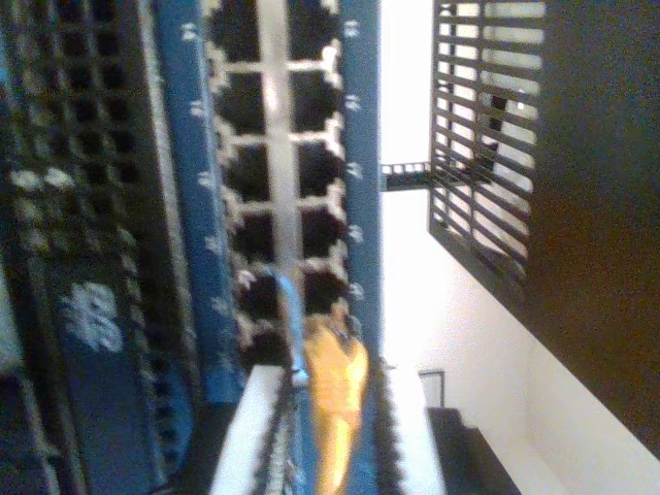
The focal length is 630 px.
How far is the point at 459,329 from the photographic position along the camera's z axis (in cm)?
302.9

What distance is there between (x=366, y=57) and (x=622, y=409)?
0.851ft

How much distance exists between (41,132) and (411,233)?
106.19 inches

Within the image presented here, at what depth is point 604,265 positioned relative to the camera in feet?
1.039

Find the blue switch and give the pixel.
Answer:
(356, 155)

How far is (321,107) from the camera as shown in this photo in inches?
5.06

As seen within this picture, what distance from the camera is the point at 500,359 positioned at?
125.44 inches

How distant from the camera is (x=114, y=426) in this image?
0.429ft

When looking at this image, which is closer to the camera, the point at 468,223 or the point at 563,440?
the point at 468,223

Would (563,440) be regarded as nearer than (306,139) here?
No

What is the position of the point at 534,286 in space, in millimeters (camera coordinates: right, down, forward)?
(122, 25, 390)

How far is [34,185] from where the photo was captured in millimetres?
112

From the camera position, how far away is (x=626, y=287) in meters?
0.302

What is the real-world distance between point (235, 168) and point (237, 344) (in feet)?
0.133

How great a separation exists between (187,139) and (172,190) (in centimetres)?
1.0

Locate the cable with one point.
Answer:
[335, 397]

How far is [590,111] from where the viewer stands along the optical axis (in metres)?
0.317

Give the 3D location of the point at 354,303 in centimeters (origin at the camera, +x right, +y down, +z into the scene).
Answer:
(0.4, 1.4, 14.5)

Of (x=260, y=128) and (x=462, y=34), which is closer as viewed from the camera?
(x=260, y=128)
